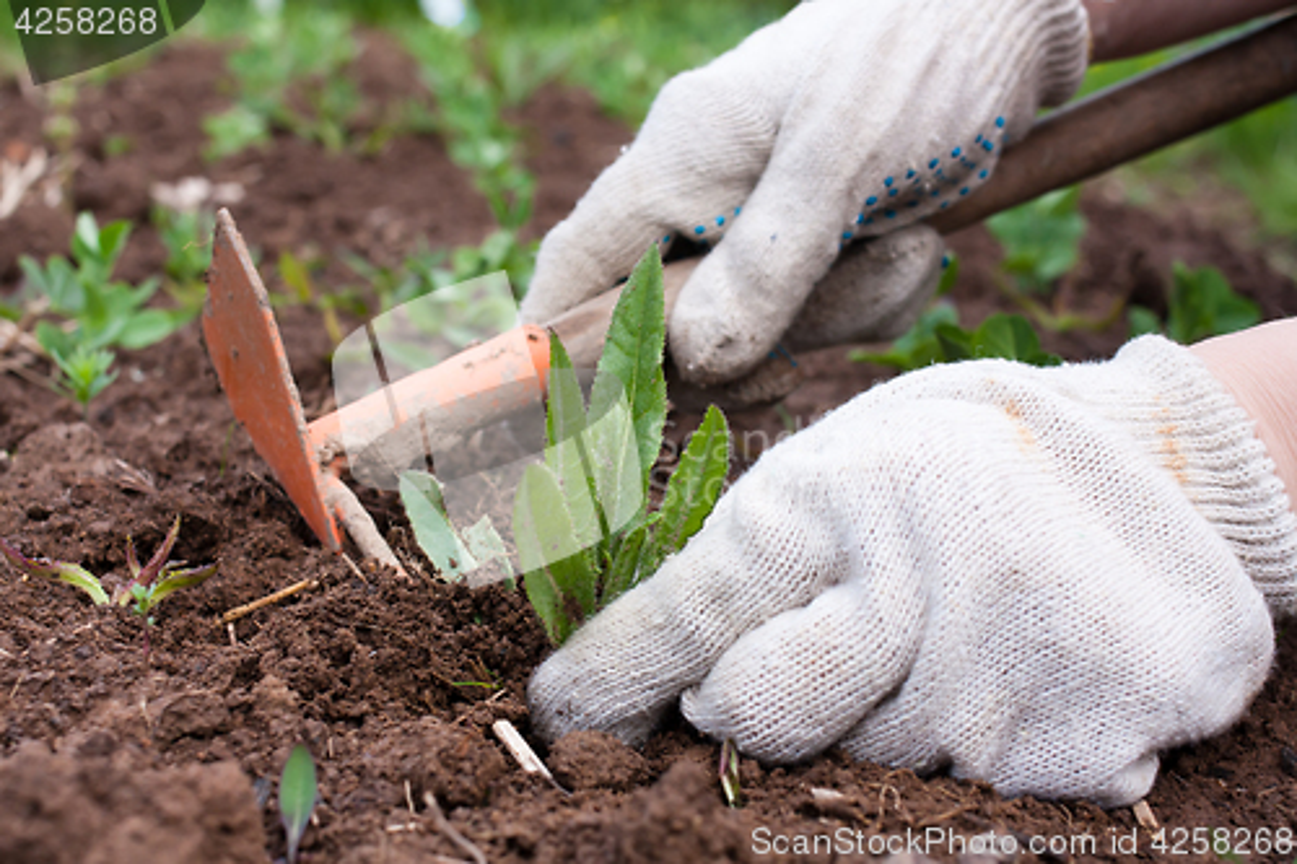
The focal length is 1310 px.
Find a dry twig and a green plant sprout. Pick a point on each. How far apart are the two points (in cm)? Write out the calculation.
Dry twig: at (268, 600), depth ≈ 31.0 cm
Green plant sprout: at (590, 476), depth ≈ 29.9 cm
Offset across the image ≈ 8.2 cm
Depth offset = 31.0 - 29.9 = 1.1 cm
Distance = √(offset across the image² + depth offset²) = √(8.2² + 1.1²) = 8.3 cm
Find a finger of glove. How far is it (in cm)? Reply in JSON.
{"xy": [691, 608], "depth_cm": 29.0}
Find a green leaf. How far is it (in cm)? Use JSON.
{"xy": [636, 364], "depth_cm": 31.1}
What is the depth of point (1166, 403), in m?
0.308
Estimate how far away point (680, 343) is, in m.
0.364
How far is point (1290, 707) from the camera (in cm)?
32.2
